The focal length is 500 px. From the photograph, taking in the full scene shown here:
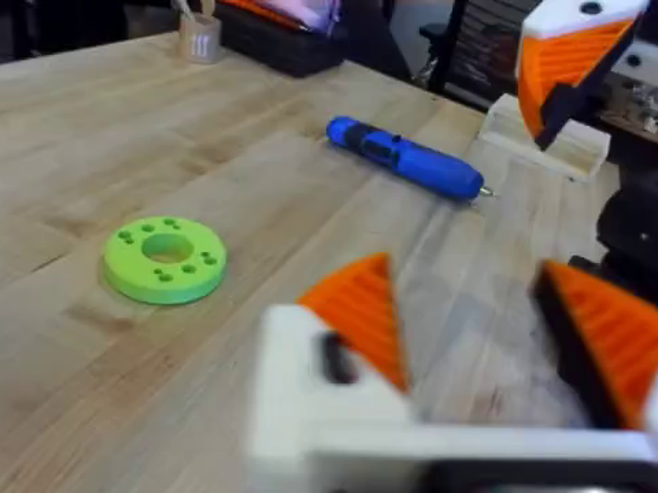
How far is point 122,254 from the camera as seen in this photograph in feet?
1.232

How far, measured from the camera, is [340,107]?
76.5 centimetres

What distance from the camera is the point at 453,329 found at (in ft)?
1.372

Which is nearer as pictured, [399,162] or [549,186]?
[399,162]

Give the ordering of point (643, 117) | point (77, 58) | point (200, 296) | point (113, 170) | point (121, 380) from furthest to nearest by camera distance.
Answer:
point (643, 117) → point (77, 58) → point (113, 170) → point (200, 296) → point (121, 380)

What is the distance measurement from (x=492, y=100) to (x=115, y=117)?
140.3 cm

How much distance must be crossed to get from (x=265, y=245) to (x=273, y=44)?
47.6 centimetres

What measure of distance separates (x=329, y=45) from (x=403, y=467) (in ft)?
2.752

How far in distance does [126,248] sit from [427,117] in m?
0.583

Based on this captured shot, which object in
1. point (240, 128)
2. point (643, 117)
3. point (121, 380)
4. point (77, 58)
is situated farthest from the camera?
point (643, 117)

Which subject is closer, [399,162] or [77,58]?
[399,162]

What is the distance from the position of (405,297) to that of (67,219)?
0.292 meters

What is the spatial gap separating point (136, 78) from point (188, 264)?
40.9 centimetres

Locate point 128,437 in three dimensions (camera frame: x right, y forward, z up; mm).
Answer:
(-114, 286, -109)

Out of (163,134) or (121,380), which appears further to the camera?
(163,134)

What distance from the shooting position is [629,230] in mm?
388

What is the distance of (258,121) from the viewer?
2.156 feet

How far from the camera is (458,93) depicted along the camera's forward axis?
68.52 inches

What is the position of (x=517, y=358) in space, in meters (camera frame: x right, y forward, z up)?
(0.156, 0.408, -0.092)

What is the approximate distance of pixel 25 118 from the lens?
1.756 feet

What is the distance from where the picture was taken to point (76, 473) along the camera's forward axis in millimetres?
265

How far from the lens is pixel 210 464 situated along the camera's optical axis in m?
0.283

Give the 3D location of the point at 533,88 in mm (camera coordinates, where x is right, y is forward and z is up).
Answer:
(97, 235, 75)
